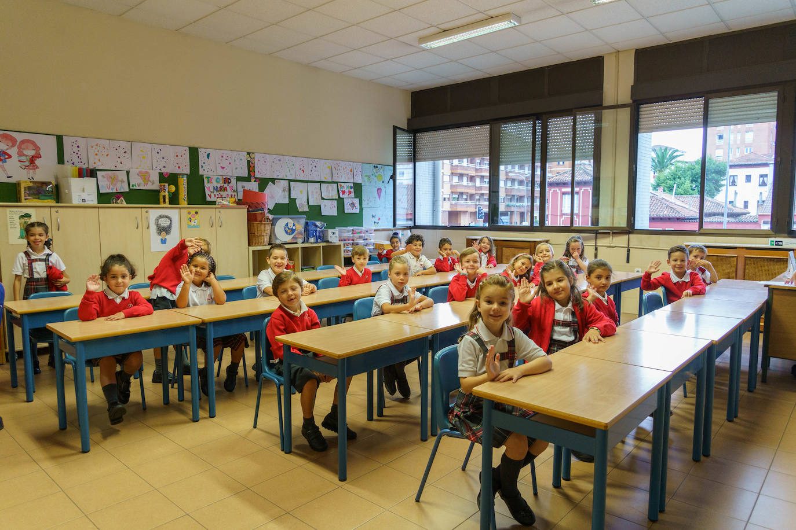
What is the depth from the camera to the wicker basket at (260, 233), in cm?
628.9
